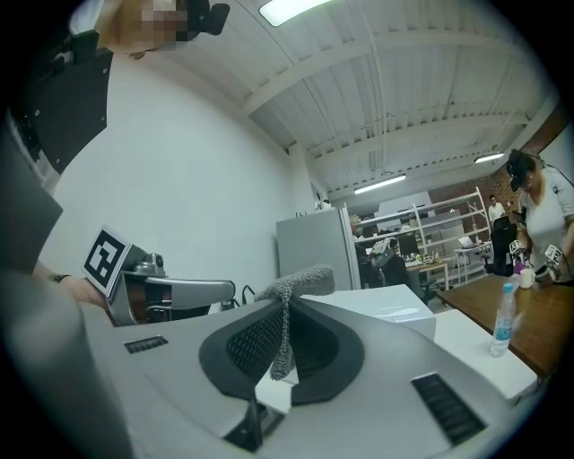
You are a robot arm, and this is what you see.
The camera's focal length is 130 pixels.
- farther of the microwave at (387, 304) and the surface at (388, 156): surface at (388, 156)
- sensor-to-surface at (198, 178) distance (m): 0.78
- camera range to the surface at (294, 194) (m): 1.99
- the surface at (398, 186) to the surface at (390, 126) depth separation (m): 1.64
